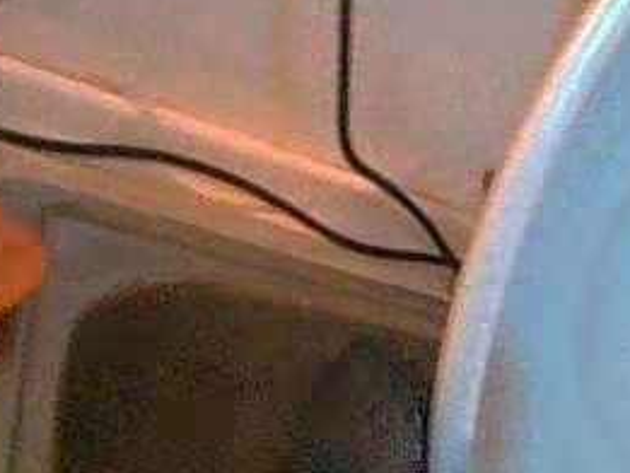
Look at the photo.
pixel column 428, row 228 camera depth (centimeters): 55.9
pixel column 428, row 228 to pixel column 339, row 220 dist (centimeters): 5.1
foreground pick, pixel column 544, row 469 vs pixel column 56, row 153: pixel column 544, row 469
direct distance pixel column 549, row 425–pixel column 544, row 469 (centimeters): 0.6
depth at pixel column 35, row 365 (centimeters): 33.4
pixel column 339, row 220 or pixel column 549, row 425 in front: pixel column 549, row 425
